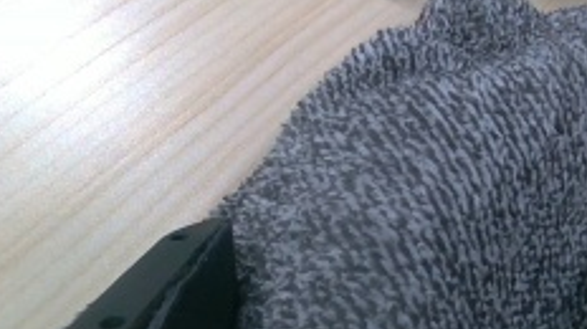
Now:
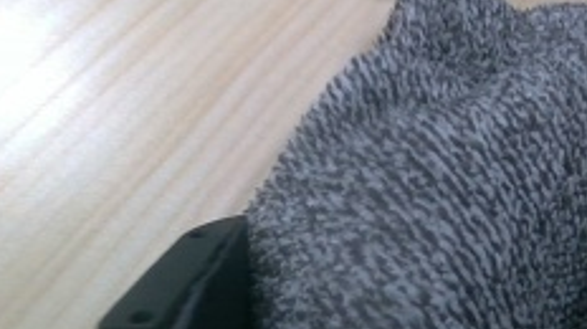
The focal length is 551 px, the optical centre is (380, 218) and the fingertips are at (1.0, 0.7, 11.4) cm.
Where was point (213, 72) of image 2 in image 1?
[252, 44]
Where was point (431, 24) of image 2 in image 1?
[456, 12]
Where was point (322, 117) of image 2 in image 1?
[343, 75]
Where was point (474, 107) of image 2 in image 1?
[476, 72]
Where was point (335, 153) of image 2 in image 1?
[348, 104]
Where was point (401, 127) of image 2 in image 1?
[407, 85]
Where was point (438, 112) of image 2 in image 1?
[443, 75]
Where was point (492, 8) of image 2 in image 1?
[515, 6]
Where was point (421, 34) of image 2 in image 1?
[445, 20]
